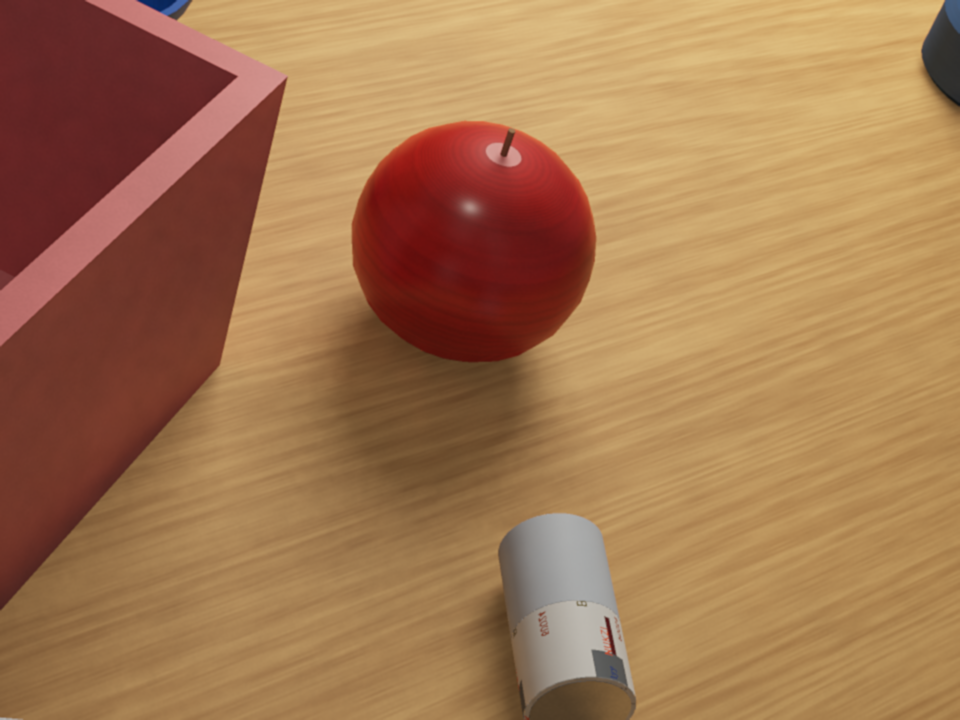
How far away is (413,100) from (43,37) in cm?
22.7

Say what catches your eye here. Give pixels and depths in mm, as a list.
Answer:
- battery [564, 621]: 535 mm

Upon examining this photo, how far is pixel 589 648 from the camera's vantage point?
52.9cm

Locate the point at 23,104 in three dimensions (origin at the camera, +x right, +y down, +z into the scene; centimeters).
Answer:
(-14.1, -7.9, 57.2)

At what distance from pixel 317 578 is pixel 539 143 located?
0.17 meters

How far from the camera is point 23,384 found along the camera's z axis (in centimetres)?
45.8

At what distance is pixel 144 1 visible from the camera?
2.412 ft

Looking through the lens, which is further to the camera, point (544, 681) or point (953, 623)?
point (953, 623)

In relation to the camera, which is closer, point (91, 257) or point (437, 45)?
point (91, 257)

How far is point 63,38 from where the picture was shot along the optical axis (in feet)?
1.80

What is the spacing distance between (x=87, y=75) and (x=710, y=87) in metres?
0.35

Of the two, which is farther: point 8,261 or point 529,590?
point 8,261

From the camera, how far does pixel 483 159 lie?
607mm

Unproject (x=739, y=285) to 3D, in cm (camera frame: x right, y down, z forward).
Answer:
(10.1, -2.9, 72.3)

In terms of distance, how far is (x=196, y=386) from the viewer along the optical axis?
1.980 ft

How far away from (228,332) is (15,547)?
14.0cm

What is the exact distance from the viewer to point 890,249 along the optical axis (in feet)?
2.52

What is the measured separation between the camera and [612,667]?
1.729 ft
